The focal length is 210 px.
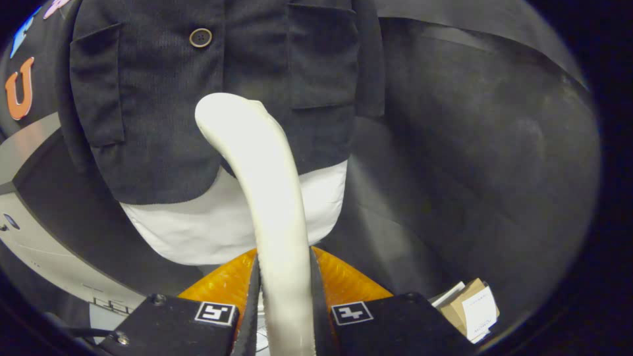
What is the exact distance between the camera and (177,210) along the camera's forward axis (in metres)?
0.208

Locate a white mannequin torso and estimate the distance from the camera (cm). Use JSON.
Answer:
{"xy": [231, 225], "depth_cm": 25.6}

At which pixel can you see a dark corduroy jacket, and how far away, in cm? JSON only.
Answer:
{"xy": [231, 56], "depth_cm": 15.7}

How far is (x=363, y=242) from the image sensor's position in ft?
2.981

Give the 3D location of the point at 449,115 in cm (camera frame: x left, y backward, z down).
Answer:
(-31.0, -39.2, -15.4)

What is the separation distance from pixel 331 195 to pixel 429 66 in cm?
40.1

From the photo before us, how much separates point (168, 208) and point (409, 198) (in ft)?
2.081

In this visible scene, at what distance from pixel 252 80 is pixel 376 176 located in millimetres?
609

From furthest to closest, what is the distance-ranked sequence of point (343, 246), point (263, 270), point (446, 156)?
point (343, 246), point (446, 156), point (263, 270)

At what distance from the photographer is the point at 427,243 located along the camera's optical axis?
0.615m

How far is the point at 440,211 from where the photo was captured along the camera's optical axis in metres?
0.537

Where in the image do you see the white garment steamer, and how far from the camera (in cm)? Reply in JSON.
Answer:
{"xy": [270, 202], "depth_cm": 11.5}

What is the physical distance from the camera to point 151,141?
154 mm

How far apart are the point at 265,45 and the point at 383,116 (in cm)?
48.3

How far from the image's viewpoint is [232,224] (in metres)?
0.256

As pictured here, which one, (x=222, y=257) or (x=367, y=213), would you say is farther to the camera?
(x=367, y=213)

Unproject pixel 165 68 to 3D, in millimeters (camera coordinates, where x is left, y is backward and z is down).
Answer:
(132, -128, -113)

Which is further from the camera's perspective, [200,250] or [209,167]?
[200,250]

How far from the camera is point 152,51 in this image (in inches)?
4.36

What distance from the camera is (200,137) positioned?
0.572 ft
